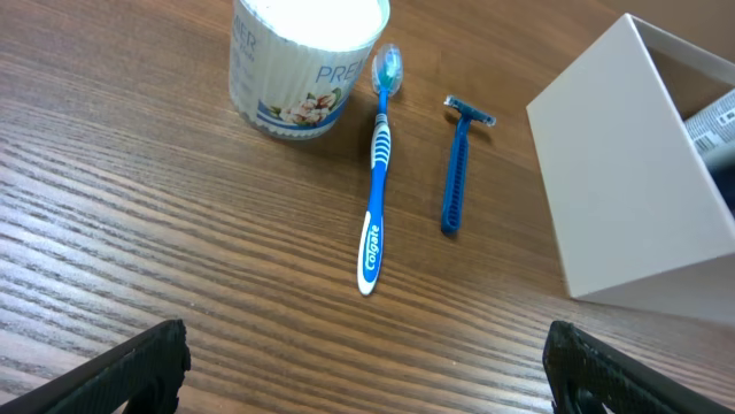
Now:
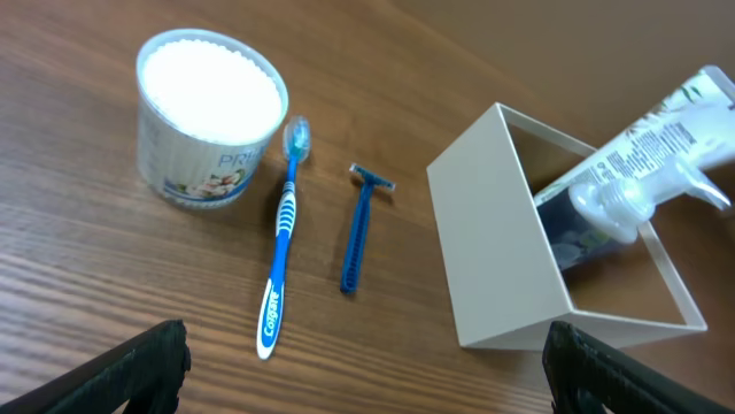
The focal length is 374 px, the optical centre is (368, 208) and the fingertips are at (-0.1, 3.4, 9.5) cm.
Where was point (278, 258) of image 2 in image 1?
[375, 191]
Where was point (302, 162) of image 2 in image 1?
[393, 96]
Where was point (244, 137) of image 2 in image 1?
[344, 43]
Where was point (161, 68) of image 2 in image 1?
out of view
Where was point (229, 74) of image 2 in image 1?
out of view
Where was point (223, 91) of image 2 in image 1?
out of view
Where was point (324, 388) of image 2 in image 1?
[429, 330]
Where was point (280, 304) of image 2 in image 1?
[380, 239]
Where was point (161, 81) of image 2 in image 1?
out of view
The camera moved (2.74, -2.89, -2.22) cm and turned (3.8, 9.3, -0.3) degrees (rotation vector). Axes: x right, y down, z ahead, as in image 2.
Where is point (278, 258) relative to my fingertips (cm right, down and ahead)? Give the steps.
In image 1: (375, 191)
Lens distortion: small
With the camera's turn undone = (375, 191) rotated by (-3.8, -9.3, 0.3) degrees = (314, 216)
Shift in y = 216 - 258 = -42 px
Pixels from centre = 216 - 208 = 8 px
Depth = (focal length * move down - pixels from centre * move ahead) / shift = (374 * (-2.89) - 8 * (-2.22)) / (-42) = (-1080.86 - (-17.76)) / (-42) = -1063.1 / (-42) = 25.3 cm
Right of the camera = (x - centre x) * depth / focal length = (278 - 368) * 25.3 / 374 = -6.1 cm
Down from the camera = (y - centre y) * depth / focal length = (258 - 208) * 25.3 / 374 = 3.4 cm
From the fingertips = (right, down, depth) - fingertips = (-6.1, 3.4, 25.3) - (-0.1, 3.4, 9.5) = (-6.0, 0.0, 15.8) cm
Between the fingers? no
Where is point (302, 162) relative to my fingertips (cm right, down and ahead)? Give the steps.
In image 1: (393, 96)
Lens distortion: small
With the camera's turn undone = (393, 96) rotated by (-3.8, -9.3, 0.3) degrees = (333, 122)
Shift in y = 122 - 162 = -40 px
Pixels from centre = 122 - 208 = -86 px
Depth = (focal length * move down - pixels from centre * move ahead) / shift = (374 * (-2.89) - (-86) * (-2.22)) / (-40) = (-1080.86 - 190.92) / (-40) = -1271.78 / (-40) = 31.8 cm
Right of the camera = (x - centre x) * depth / focal length = (302 - 368) * 31.8 / 374 = -5.6 cm
Down from the camera = (y - centre y) * depth / focal length = (162 - 208) * 31.8 / 374 = -3.9 cm
From the fingertips = (right, down, depth) - fingertips = (-5.6, -3.9, 31.8) - (-0.1, 3.4, 9.5) = (-5.5, -7.3, 22.3) cm
Between the fingers? no
